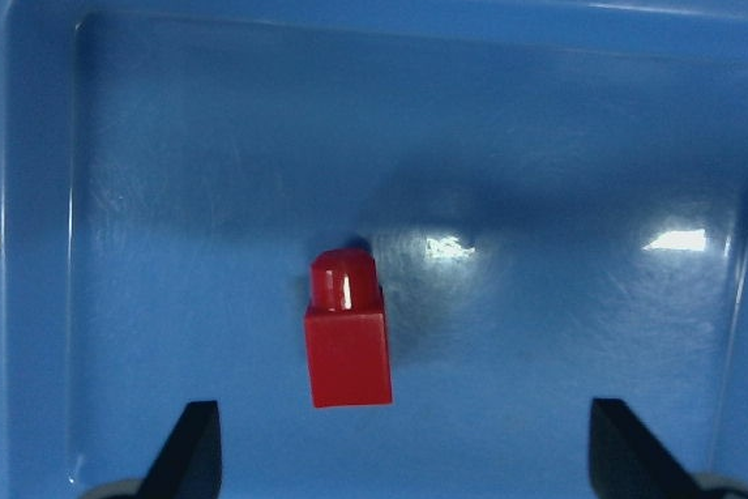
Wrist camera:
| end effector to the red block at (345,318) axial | 63 millimeters. |
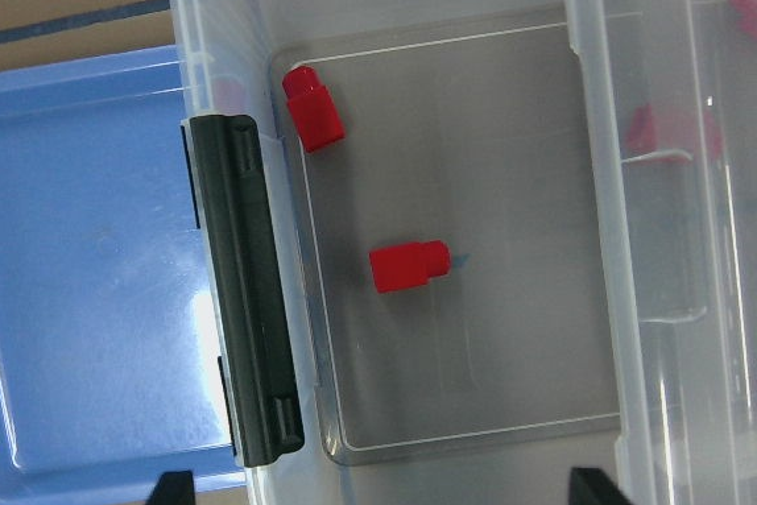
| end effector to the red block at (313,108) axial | 287 millimeters. |
